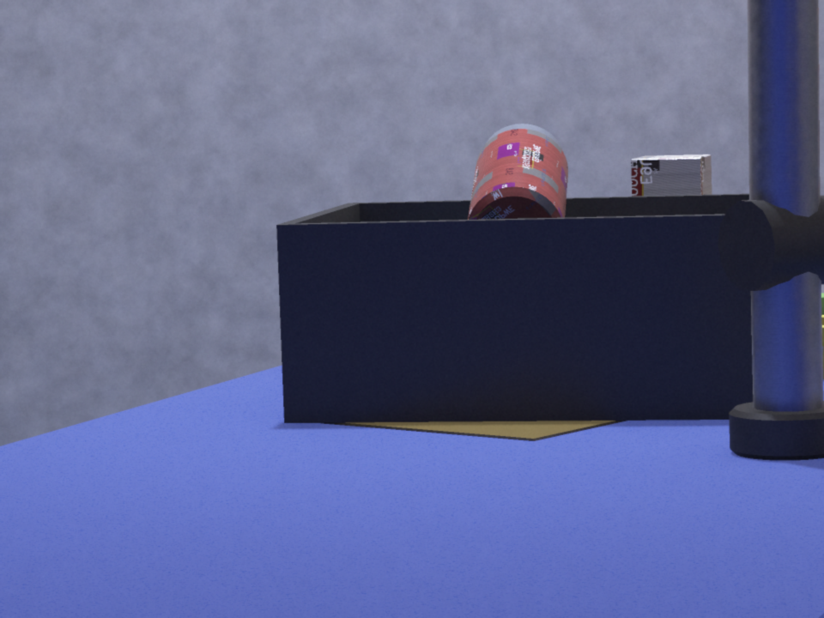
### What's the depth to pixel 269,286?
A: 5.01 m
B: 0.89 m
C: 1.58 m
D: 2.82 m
A

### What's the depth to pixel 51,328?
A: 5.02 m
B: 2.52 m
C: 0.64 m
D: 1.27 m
A

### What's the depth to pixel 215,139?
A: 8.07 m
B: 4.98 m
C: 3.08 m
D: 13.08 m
B

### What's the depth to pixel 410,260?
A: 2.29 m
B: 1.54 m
A

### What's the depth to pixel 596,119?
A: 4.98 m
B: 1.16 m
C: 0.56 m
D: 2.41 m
A

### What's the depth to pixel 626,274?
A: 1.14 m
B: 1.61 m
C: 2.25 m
C

